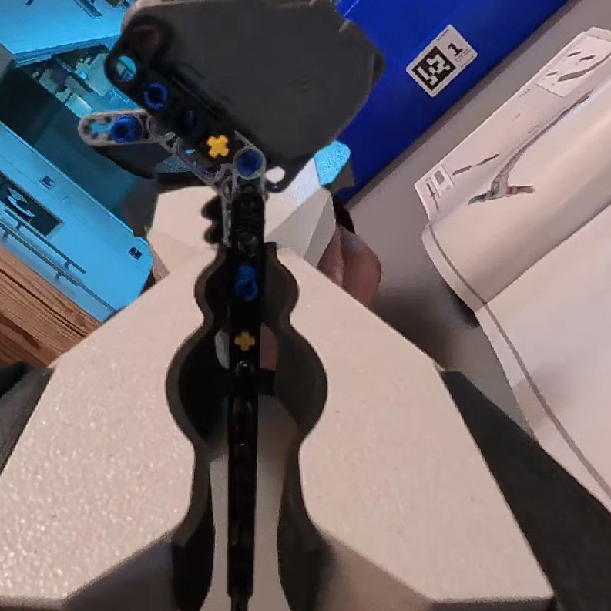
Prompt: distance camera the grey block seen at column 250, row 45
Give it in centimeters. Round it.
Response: 13 cm or so.

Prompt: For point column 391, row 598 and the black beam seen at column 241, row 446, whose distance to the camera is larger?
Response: That would be the black beam seen at column 241, row 446.

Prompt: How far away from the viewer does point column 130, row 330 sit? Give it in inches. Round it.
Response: It's roughly 4 in from the lens.

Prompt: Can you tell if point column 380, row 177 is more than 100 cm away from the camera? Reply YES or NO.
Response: NO.

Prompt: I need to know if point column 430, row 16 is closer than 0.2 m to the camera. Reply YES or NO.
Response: NO.

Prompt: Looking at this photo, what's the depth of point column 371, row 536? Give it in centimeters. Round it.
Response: 7 cm, roughly.

